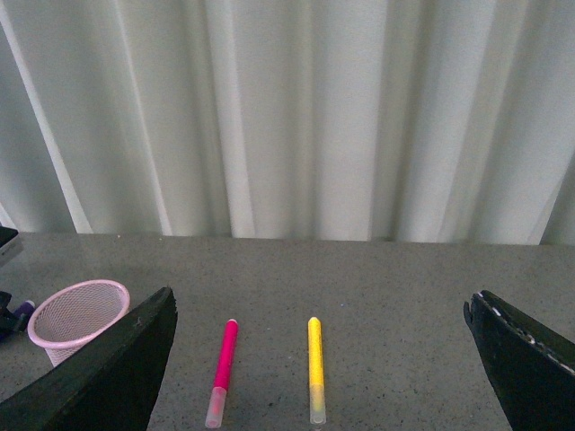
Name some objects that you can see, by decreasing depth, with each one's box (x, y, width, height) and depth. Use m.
- pink marker: [205, 319, 34, 109], 0.383 m
- pink mesh basket: [28, 280, 101, 86], 0.382 m
- yellow marker: [308, 317, 18, 108], 0.376 m

